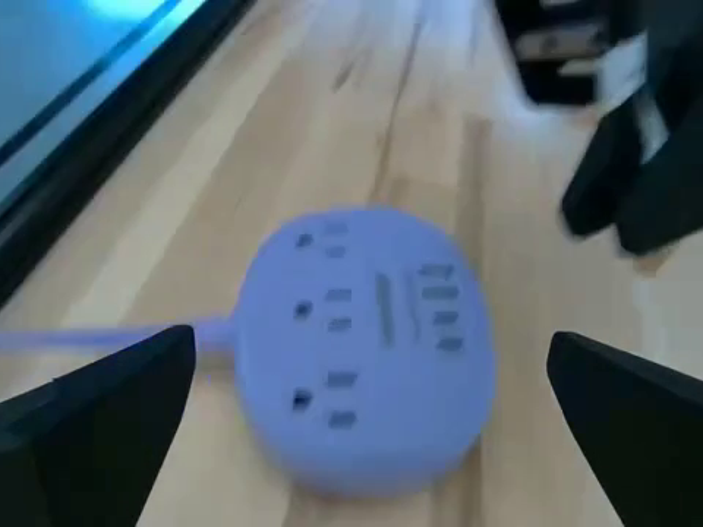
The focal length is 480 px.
is the power strip at pixel (x=365, y=330) further away than 70 millimeters from cam
Answer:
yes
What distance separates pixel (x=634, y=107) from the camera? Use millimetres.
Answer:
119
For this image, is pixel (x=125, y=157) less than 400 millimeters away from the camera?
Answer:
yes
Which is more close to camera, pixel (x=457, y=147) or pixel (x=172, y=245)?
Answer:
pixel (x=172, y=245)
